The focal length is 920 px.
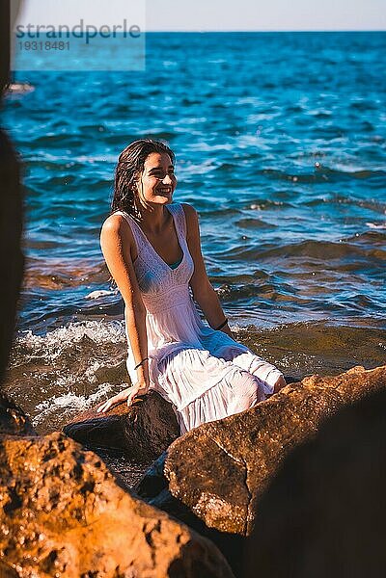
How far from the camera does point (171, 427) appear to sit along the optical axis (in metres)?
4.38

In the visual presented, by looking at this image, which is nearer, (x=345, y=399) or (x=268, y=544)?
(x=268, y=544)

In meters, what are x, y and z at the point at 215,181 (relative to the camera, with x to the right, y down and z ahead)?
(0.34, -1.61, 13.87)

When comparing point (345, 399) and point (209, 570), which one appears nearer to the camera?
point (209, 570)

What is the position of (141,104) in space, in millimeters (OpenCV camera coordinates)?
(-1367, -4892, 24484)

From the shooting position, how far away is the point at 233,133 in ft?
63.3

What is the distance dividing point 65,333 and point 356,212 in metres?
5.85

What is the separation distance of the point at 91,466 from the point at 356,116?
67.5 ft

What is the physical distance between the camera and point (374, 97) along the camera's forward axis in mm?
26375

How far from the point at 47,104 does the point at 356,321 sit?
62.7 feet

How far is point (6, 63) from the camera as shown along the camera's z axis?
149 cm

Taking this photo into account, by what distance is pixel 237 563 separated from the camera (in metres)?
2.85

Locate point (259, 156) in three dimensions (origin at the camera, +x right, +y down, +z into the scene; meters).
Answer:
(1.16, -2.33, 16.27)

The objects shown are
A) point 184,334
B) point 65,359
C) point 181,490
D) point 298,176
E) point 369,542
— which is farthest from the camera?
point 298,176

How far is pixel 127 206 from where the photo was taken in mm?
4664

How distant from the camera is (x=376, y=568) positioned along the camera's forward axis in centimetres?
239

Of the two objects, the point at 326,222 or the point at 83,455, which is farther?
the point at 326,222

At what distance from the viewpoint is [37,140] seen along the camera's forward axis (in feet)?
59.1

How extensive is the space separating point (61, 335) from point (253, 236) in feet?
12.7

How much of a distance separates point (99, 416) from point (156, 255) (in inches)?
33.2

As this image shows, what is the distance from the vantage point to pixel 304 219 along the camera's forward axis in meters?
11.3

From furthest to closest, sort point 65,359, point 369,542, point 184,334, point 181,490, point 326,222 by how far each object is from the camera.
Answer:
point 326,222 > point 65,359 > point 184,334 > point 181,490 > point 369,542

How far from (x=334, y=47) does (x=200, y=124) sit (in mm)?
40841
